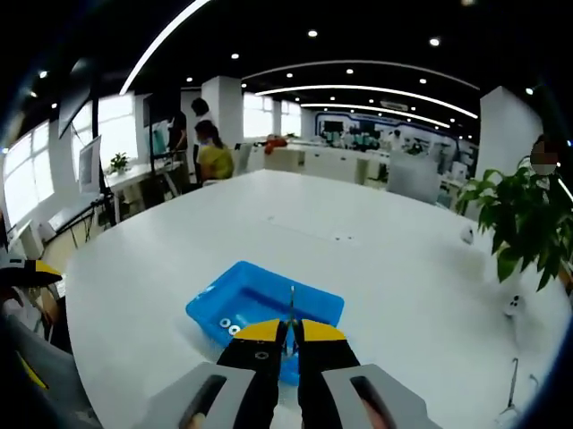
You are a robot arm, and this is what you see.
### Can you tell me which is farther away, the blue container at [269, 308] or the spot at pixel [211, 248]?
the spot at pixel [211, 248]

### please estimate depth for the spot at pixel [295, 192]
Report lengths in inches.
29.6 inches

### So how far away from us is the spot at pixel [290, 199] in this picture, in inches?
26.7 inches

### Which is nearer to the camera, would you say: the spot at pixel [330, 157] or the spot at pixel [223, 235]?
the spot at pixel [223, 235]

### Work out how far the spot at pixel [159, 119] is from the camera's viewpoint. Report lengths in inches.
47.8 inches

